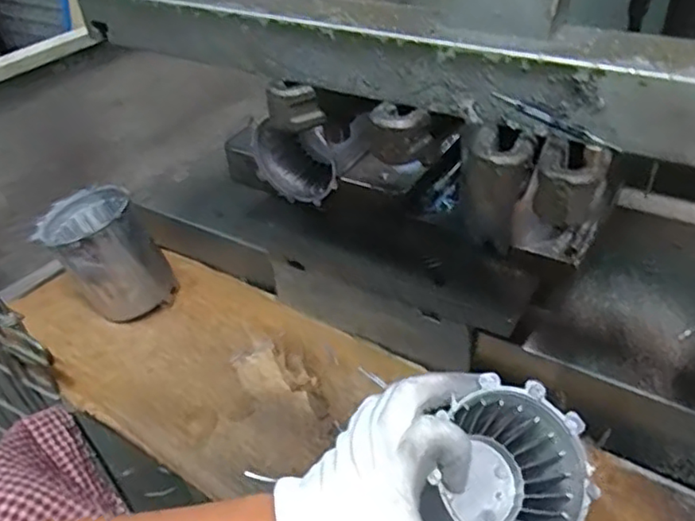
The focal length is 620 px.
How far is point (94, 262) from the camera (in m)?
0.60
